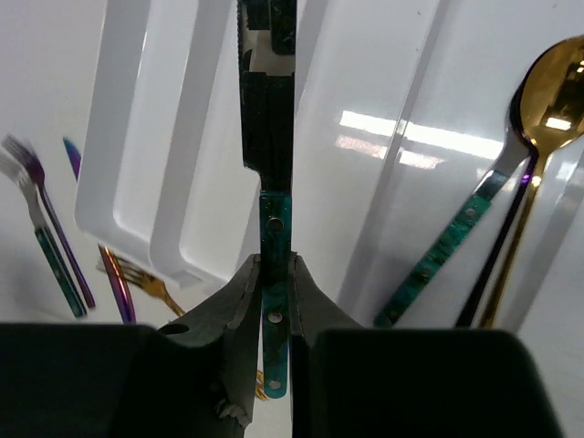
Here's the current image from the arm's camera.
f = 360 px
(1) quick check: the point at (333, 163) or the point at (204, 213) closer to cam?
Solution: The point at (333, 163)
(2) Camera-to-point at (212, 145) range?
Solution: 0.302 m
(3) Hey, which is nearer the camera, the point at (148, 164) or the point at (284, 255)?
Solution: The point at (284, 255)
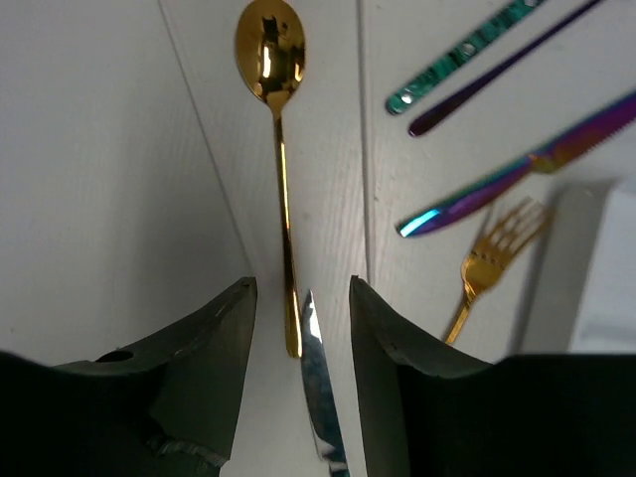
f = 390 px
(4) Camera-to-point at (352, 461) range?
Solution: 0.258 m
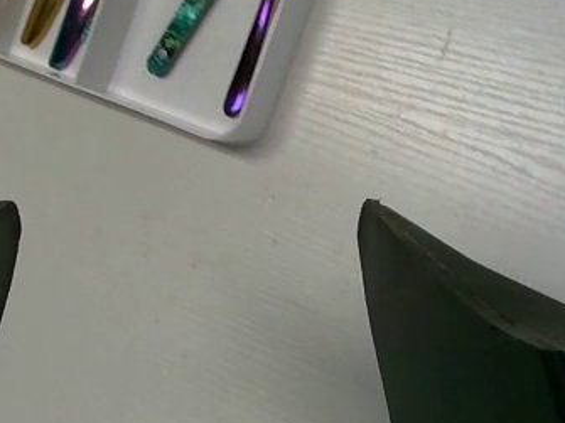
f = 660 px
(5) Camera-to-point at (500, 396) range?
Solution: 0.084 m
